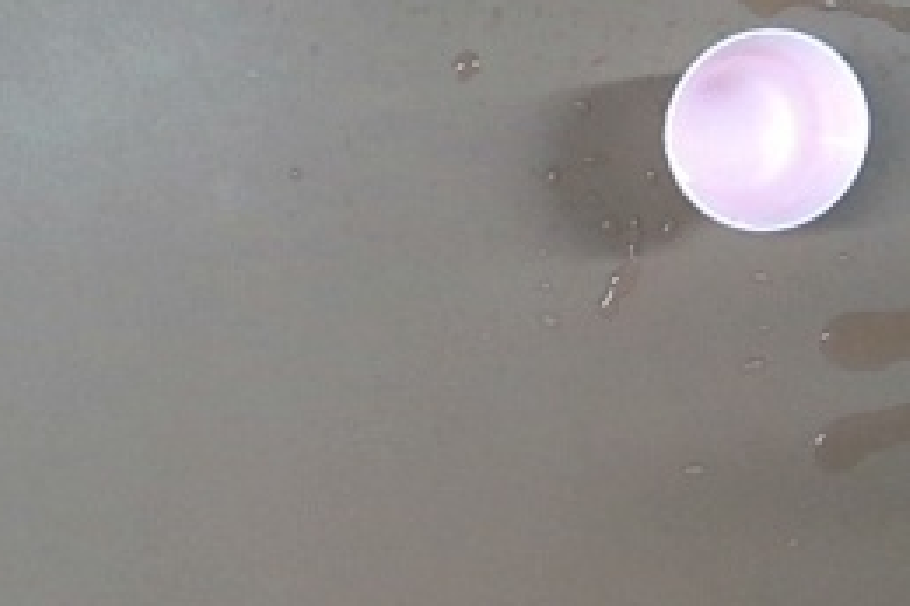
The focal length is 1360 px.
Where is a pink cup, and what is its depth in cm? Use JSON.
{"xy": [768, 124], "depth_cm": 57.4}
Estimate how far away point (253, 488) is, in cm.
62.8
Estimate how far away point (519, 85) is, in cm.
59.6
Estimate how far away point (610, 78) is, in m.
0.594
